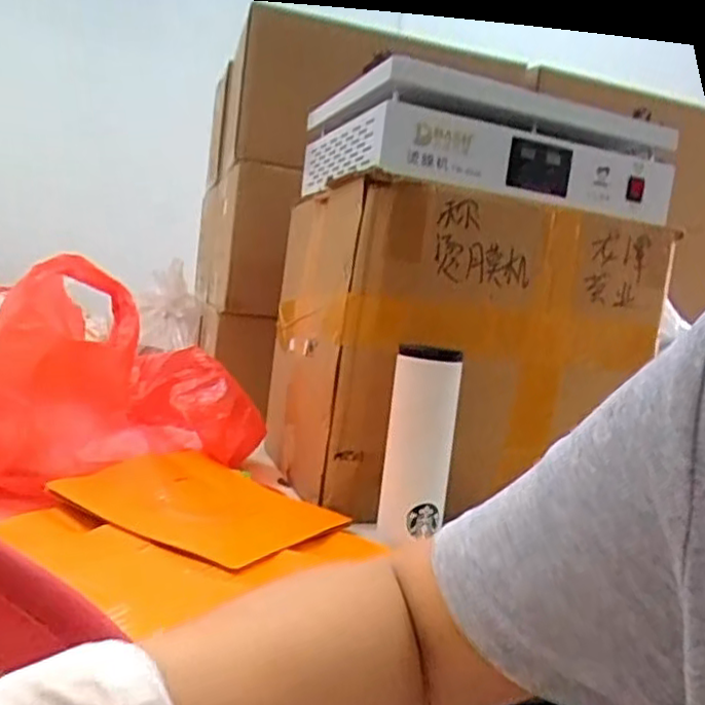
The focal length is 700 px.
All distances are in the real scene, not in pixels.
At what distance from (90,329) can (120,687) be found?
1291 millimetres

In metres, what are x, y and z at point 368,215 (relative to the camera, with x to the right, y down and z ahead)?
(0.018, -0.151, 0.777)

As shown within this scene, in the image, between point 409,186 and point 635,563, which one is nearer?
point 635,563

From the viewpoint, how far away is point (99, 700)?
0.195 m

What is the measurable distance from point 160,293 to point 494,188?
2.817 ft

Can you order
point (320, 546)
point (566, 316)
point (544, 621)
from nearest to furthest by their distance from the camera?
point (544, 621) < point (320, 546) < point (566, 316)

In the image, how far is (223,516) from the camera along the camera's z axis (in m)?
0.723

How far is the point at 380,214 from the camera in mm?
775

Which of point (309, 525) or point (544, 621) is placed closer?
point (544, 621)

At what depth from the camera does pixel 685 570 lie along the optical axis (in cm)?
23.4

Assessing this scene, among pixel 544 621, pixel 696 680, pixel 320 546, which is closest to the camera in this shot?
pixel 696 680

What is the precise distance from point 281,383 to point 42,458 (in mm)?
363

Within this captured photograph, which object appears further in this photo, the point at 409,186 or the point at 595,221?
the point at 595,221

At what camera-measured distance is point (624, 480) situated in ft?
0.833

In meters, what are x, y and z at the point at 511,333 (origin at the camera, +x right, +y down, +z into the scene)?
(0.187, -0.022, 0.828)

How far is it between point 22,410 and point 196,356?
0.273 metres

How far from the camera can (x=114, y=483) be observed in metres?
0.719

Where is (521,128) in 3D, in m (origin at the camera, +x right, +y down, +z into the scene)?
(0.207, -0.274, 0.862)

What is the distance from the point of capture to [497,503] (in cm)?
31.7

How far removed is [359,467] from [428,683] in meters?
0.492

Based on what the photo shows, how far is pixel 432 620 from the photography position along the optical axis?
1.047ft

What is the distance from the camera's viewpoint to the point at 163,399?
3.092 feet

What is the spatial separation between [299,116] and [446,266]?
2.541ft
